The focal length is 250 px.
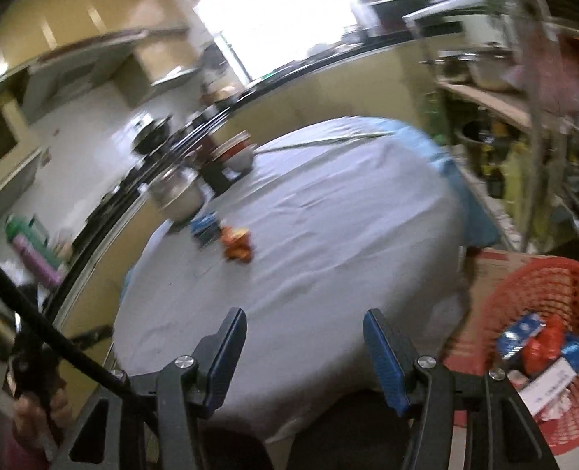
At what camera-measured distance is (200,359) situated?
8.0 centimetres

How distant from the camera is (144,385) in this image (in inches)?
2.61

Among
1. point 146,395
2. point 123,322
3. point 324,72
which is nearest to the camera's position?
point 146,395

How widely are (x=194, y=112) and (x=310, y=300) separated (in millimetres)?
2226

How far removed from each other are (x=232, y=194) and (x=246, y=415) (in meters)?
0.560

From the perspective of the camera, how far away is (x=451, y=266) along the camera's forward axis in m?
0.260

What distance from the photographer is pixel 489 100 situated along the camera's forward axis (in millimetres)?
451

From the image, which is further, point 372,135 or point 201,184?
point 201,184

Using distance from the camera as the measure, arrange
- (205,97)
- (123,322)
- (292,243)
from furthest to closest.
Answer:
(205,97), (123,322), (292,243)

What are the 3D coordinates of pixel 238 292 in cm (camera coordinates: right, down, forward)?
(-7.6, 8.5, 36.2)

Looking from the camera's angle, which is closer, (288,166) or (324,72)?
(288,166)

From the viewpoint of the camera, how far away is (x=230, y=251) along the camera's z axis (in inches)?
16.81

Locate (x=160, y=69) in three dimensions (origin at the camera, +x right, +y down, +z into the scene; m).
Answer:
(-0.948, -1.214, 1.374)

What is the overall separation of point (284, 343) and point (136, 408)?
0.705ft

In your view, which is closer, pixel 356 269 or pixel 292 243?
pixel 356 269

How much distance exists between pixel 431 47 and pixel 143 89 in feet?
6.234

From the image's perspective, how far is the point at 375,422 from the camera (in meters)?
0.216

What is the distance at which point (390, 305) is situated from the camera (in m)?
0.231

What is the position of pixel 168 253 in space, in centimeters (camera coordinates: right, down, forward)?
(-31.8, 4.7, 61.2)

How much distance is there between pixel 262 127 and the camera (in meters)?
1.669

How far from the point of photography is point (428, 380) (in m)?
0.062

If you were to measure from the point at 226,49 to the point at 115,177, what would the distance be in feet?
4.821

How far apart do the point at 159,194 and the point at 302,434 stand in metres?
0.694
